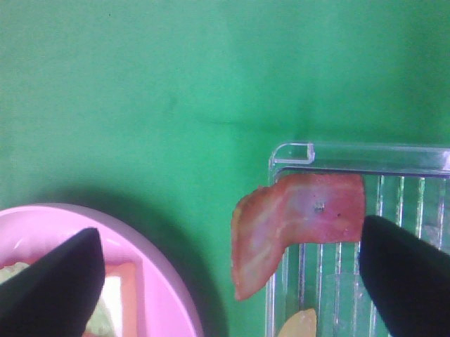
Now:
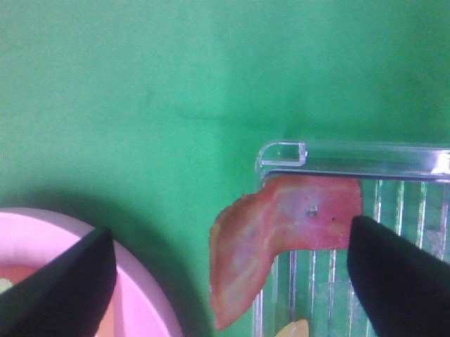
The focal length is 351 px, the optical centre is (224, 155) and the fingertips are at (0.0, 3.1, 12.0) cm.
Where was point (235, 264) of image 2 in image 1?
[253, 245]
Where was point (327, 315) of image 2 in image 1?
[333, 305]
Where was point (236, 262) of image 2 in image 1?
[254, 244]
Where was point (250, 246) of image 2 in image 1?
[265, 232]
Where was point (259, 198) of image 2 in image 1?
[272, 191]
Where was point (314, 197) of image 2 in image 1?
[321, 195]
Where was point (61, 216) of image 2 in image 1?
[90, 210]
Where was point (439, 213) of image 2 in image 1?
[436, 210]
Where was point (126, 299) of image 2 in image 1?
[147, 288]
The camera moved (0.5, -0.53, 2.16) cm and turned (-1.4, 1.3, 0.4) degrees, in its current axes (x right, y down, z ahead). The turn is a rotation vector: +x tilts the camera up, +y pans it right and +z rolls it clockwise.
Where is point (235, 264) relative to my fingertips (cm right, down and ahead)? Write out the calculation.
Same point in image 1: (253, 245)
Lens distortion: small
With the camera's turn undone = (253, 245) rotated by (1.4, -1.3, -0.4) degrees = (245, 236)
Parallax in y = 236 - 264 = -28 px
Pixels from centre = 236 - 155 = 81 px
Depth = (focal length * move down - pixels from centre * move ahead) / parallax = (351 * (-0.53) - 81 * 2.16) / (-28) = (-186.03 - 174.96) / (-28) = -360.99 / (-28) = 12.9 cm
Right of the camera = (x - centre x) * depth / focal length = (235 - 224) * 12.9 / 351 = 0.4 cm
Down from the camera = (y - centre y) * depth / focal length = (264 - 155) * 12.9 / 351 = 4.0 cm
From the fingertips = (right, down, depth) - fingertips = (0.4, 4.0, 12.9) - (0.0, 3.1, 12.0) = (0.4, 0.9, 0.9) cm
Between the fingers? maybe
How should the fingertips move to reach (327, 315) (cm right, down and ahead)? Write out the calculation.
Same point in image 1: (333, 305)
Lens distortion: small
With the camera's turn undone = (333, 305) rotated by (1.4, -1.3, -0.4) degrees = (324, 293)
Parallax in y = 293 - 315 = -22 px
Pixels from centre = 293 - 155 = 138 px
Depth = (focal length * move down - pixels from centre * move ahead) / parallax = (351 * (-0.53) - 138 * 2.16) / (-22) = (-186.03 - 298.08) / (-22) = -484.11 / (-22) = 22.0 cm
Right of the camera: about 6.3 cm
Down from the camera: about 9.9 cm
From the fingertips = (right, down, depth) - fingertips = (6.3, 9.9, 22.0) - (0.0, 3.1, 12.0) = (6.3, 6.8, 10.0) cm
Between the fingers? no
